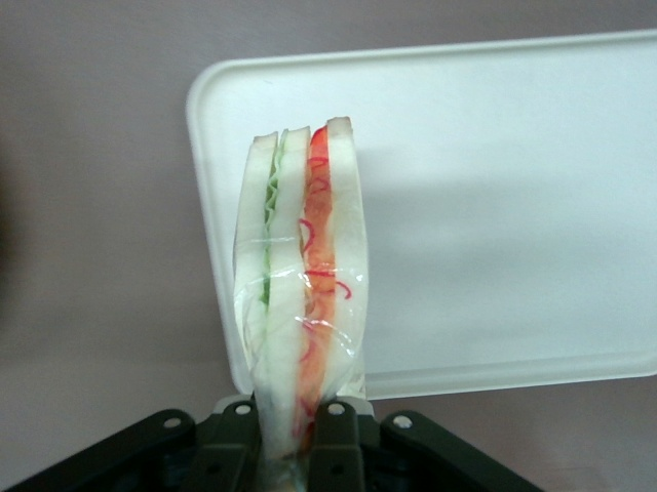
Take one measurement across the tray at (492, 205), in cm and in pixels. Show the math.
True size: about 27.3 cm
Edge pixels: (419, 48), (444, 392)
Size in the image = sqrt((444 - 419)^2 + (392 - 48)^2) = 345 px
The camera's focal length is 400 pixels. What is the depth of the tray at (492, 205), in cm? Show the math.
Depth = focal length * true size / size in the image = 400 * 27.3 / 345 = 31.7 cm
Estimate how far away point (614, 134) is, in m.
0.283
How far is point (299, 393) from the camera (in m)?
0.120
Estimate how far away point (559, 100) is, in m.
0.275
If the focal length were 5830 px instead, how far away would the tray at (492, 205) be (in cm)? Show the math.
Depth = focal length * true size / size in the image = 5830 * 27.3 / 345 = 461.3 cm
